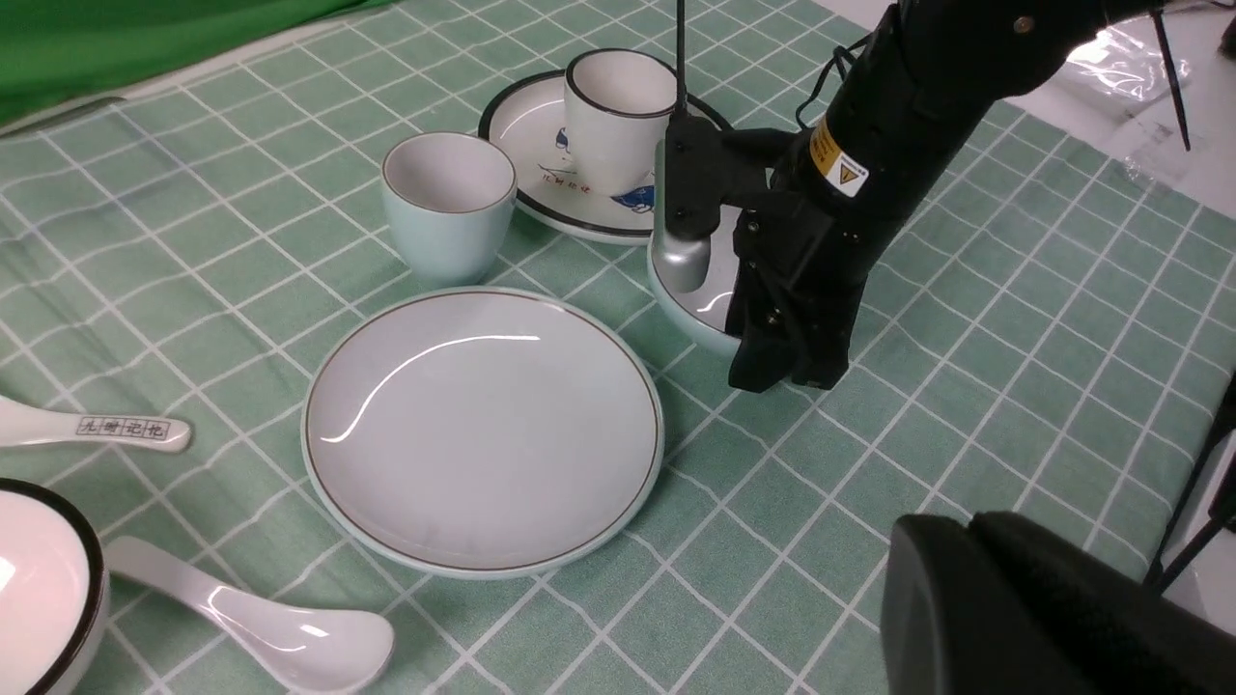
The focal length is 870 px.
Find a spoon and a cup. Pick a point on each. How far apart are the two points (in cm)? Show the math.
Spoon: pixel (323, 650), depth ≈ 36.7 cm
Cup: pixel (620, 95), depth ≈ 57.0 cm
Gap in the image plane ≈ 31.9 cm
Depth gap = 57.0 - 36.7 = 20.3 cm
Straight-line distance = √(gap in the image plane² + depth gap²) = √(31.9² + 20.3²) = 37.8 cm
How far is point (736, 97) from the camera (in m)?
0.716
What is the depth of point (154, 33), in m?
0.598
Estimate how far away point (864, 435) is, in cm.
50.0
